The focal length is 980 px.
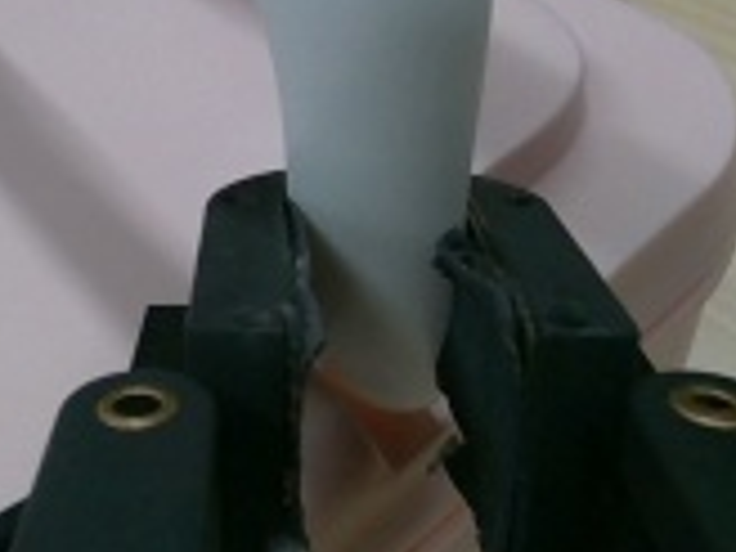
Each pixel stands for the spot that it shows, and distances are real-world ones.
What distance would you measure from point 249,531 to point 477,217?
0.126 ft

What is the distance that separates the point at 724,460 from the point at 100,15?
13.8 cm

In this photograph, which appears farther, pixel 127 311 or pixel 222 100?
pixel 222 100

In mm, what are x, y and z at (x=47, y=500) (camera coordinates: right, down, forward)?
(-20, 14, 61)

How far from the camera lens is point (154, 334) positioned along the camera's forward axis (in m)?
0.085

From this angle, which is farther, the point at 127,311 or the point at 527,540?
the point at 127,311

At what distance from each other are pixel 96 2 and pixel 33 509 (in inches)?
5.21

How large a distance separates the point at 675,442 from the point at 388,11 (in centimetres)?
3.9

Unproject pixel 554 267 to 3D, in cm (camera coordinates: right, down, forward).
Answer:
(1.6, -0.1, 8.6)

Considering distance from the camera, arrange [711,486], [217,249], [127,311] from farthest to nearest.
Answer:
[127,311] → [217,249] → [711,486]

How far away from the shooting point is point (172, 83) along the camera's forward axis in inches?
6.28

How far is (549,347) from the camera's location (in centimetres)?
7.6

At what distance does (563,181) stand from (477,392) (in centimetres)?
8.3

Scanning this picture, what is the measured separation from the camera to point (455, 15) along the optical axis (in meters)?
0.081

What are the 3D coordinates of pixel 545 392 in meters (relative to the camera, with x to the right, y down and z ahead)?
(0.013, 0.009, 0.077)

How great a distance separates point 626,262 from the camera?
154mm

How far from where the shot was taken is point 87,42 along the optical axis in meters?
0.167

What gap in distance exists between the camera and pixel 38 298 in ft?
0.412

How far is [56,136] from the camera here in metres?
0.155

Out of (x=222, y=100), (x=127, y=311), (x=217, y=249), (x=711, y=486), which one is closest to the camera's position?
(x=711, y=486)

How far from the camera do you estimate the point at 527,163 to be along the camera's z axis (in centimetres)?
15.8

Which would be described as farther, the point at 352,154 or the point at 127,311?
the point at 127,311
